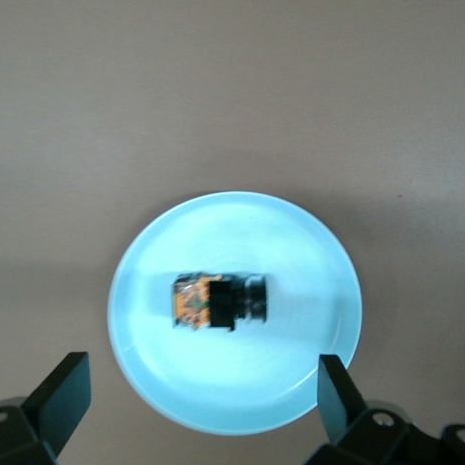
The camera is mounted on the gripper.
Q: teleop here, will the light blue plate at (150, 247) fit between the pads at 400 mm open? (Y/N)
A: Y.
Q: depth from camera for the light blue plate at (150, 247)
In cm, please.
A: Approximately 28.8 cm.
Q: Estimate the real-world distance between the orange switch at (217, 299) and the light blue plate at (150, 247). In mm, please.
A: Approximately 64 mm.
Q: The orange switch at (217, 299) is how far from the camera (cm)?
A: Approximately 27.3 cm.
